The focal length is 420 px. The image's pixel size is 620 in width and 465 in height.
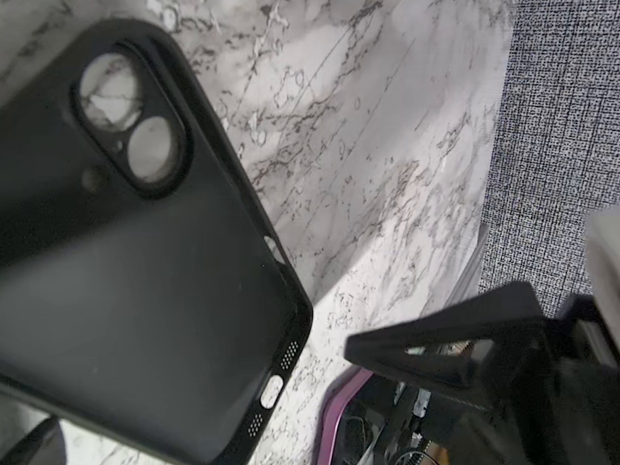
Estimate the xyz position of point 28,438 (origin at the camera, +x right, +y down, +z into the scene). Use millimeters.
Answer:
(-60, 41, 85)

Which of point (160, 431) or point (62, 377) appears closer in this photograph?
point (62, 377)

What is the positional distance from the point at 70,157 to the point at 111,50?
2.5 cm

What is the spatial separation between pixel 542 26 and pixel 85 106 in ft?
1.992

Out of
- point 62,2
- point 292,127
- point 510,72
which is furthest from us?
point 510,72

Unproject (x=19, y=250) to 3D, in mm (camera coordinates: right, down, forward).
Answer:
(-60, 4, 80)

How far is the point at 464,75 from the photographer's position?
1.173 feet

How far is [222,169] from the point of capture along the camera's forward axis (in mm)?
126

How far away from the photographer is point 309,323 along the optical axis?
0.194 metres

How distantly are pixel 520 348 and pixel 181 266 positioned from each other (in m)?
0.143

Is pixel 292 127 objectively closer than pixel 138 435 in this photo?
No

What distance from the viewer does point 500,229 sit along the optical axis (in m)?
0.675

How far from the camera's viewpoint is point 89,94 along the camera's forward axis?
0.284 ft

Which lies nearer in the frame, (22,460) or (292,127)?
(22,460)

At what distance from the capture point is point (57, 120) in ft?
0.264

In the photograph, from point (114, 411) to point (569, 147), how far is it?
2.068ft

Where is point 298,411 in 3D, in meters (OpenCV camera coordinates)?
(-0.008, 0.087, 0.229)

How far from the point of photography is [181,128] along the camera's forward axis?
0.112 meters

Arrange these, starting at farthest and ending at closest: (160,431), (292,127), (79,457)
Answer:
(292,127)
(160,431)
(79,457)

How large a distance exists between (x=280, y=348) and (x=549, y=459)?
0.366 feet

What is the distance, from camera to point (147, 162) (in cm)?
10.5

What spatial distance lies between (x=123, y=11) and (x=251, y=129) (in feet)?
0.189

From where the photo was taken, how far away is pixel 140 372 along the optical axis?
0.119 m
